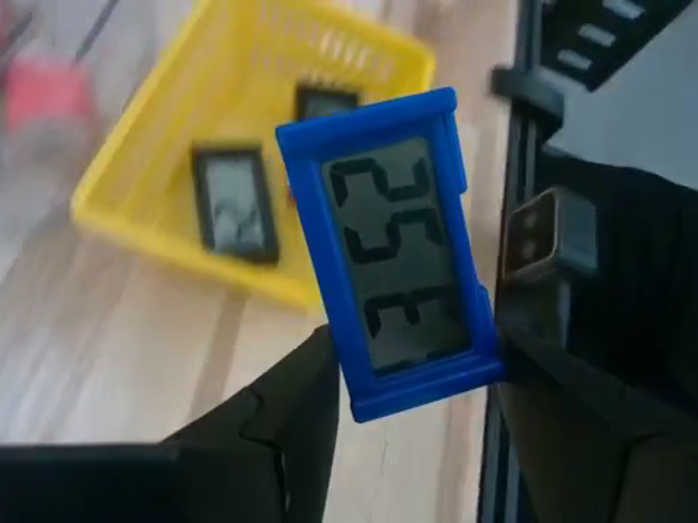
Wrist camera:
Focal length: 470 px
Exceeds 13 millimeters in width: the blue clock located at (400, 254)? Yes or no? yes
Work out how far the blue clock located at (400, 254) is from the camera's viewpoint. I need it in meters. Its depth is about 0.092 meters.
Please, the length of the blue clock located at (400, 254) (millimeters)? 59 millimeters or so.
